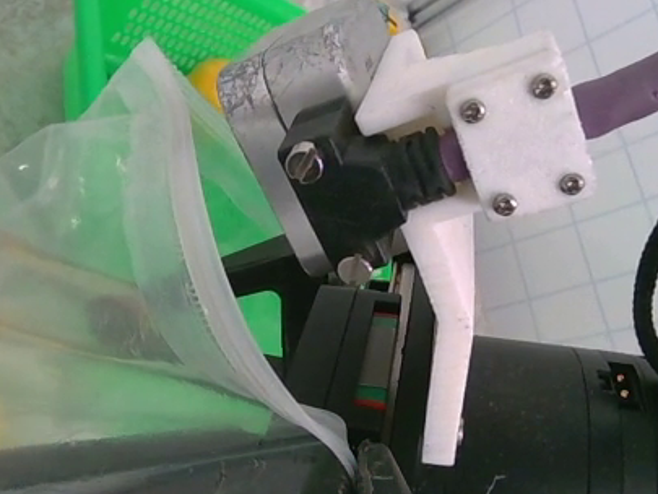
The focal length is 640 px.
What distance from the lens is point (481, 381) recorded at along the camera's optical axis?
135mm

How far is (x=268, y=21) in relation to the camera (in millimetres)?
505

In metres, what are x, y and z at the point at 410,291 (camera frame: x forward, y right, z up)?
(0.152, 0.019, -0.011)

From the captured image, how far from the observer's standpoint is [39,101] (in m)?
0.433

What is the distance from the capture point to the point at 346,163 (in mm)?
92

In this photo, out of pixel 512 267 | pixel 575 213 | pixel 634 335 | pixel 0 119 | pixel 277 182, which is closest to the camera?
pixel 277 182

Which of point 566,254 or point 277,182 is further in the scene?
point 566,254

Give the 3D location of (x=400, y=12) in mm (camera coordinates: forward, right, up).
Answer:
(902, 101, 331)

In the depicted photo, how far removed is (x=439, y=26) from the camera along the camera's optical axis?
0.934 metres

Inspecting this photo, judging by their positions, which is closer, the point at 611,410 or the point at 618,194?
the point at 611,410

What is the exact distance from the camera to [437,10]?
0.916 m

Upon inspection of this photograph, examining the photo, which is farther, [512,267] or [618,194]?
[512,267]

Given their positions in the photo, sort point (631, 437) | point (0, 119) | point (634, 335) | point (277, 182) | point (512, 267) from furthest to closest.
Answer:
1. point (512, 267)
2. point (634, 335)
3. point (0, 119)
4. point (631, 437)
5. point (277, 182)

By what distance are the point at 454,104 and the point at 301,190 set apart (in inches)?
1.03

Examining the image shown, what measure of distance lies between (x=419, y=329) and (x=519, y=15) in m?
0.817

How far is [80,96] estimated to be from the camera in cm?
35.1

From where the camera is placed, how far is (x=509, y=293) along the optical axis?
850 millimetres

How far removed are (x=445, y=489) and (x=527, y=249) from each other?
0.751 meters

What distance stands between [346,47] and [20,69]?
407 millimetres

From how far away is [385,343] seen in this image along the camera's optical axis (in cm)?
14.3

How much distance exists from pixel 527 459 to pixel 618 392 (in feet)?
0.086

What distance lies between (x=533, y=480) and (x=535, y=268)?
0.741 metres

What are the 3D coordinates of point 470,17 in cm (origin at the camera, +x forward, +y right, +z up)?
(90.1, 20.1, 32.5)
